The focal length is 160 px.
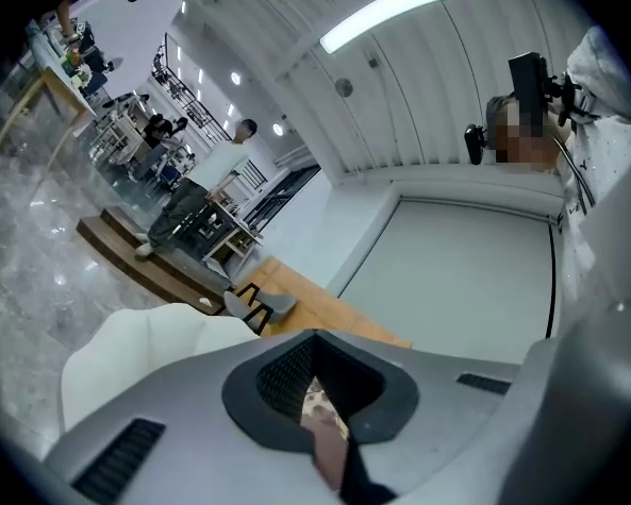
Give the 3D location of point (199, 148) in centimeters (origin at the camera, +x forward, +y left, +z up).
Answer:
(495.5, 467.5, 423.8)

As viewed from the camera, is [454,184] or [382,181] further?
[382,181]

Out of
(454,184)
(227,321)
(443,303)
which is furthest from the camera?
(454,184)

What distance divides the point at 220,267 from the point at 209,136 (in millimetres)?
6373

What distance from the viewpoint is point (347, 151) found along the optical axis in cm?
216.0

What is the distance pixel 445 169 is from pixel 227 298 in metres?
2.468

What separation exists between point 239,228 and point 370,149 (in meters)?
2.078

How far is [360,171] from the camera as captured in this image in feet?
7.543

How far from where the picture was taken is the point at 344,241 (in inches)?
65.68

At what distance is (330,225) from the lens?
1.994 meters

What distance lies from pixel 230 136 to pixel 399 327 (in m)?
8.324

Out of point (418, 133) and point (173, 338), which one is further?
point (418, 133)

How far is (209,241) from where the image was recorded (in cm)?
202.1

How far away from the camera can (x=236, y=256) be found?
8.421 feet

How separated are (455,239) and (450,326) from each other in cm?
79.0

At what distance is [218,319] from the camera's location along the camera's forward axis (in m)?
0.588

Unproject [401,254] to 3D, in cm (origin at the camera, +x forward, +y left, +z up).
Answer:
(141.8, -81.7, -2.0)

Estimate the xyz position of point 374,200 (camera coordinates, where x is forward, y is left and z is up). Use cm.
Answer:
(185.1, -71.6, 63.9)

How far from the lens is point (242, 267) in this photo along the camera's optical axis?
2.183 metres

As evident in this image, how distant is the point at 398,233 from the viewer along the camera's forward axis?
5.230 ft

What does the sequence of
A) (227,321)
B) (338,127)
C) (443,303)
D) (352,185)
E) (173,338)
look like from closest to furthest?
(173,338) → (227,321) → (443,303) → (338,127) → (352,185)

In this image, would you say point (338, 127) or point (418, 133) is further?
point (338, 127)

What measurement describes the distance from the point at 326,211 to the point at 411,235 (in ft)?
4.025
